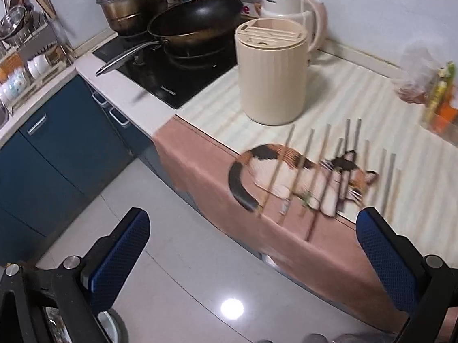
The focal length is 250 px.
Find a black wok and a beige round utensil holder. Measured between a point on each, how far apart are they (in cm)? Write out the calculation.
Black wok: at (188, 24), depth ~ 80.2 cm
Beige round utensil holder: at (271, 47), depth ~ 41.7 cm
Difference across the image ~ 35.8 cm
Depth difference = 80.2 - 41.7 = 38.5 cm
Distance = sqrt(difference across the image**2 + depth difference**2) = sqrt(35.8**2 + 38.5**2) = 52.6 cm
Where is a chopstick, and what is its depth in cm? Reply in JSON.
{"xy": [283, 152], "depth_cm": 52.1}
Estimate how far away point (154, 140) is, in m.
0.585
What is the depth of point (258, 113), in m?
0.551
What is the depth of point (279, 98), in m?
0.505
